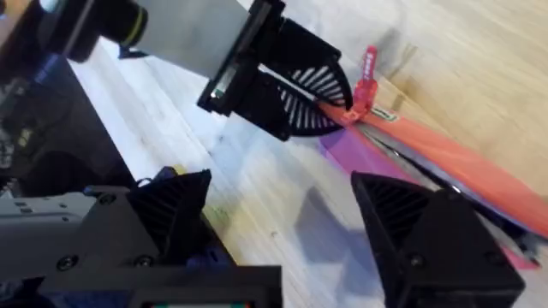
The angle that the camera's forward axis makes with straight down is 27 degrees.
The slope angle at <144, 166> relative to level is 0 degrees.
